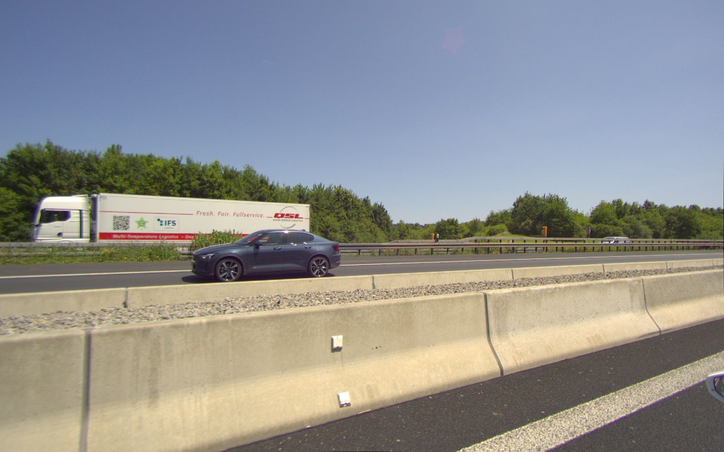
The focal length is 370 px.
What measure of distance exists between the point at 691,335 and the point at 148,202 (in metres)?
25.9

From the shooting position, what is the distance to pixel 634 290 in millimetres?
5755

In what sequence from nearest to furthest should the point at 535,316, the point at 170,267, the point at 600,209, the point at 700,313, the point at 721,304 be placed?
the point at 535,316 → the point at 700,313 → the point at 721,304 → the point at 170,267 → the point at 600,209

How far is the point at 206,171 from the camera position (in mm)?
51745

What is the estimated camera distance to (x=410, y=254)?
20.9 meters

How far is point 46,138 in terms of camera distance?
4275 cm

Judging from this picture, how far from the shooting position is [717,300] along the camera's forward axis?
280 inches

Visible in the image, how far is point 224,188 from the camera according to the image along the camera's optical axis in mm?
52092

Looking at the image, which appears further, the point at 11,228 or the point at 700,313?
the point at 11,228

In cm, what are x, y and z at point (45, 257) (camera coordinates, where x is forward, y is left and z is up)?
(1384, 1192, -102)

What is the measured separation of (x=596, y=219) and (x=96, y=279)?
8546cm

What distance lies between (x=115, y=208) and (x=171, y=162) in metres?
30.5

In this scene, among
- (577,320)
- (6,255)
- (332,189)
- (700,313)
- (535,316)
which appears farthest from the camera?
(332,189)

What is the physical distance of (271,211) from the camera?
2731 cm

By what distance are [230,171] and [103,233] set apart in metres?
33.8

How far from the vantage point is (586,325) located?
4.91 metres

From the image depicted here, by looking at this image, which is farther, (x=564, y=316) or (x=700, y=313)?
(x=700, y=313)

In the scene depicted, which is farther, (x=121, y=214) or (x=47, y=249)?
(x=121, y=214)

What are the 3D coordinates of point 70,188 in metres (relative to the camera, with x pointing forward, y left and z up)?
(40.35, 31.98, 4.20)

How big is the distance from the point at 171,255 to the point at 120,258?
7.15ft

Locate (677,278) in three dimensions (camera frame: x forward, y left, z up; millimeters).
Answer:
(6528, -5499, -840)

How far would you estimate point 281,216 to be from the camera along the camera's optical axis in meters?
27.7

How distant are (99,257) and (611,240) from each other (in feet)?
128
